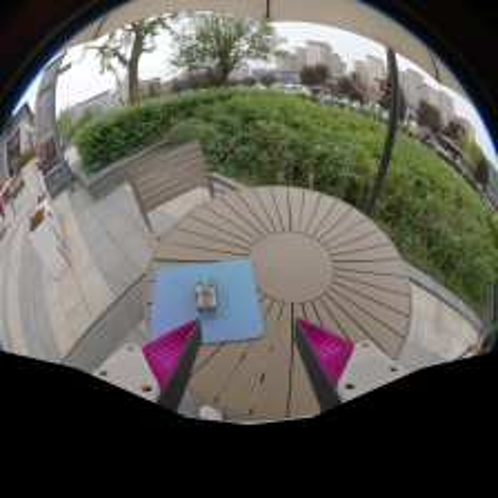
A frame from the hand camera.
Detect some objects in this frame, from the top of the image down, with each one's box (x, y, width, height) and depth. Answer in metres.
- brown slatted chair: [129, 140, 113, 100]; 0.970 m
- blue mat: [149, 260, 116, 85]; 0.414 m
- small toy car: [196, 278, 22, 38]; 0.436 m

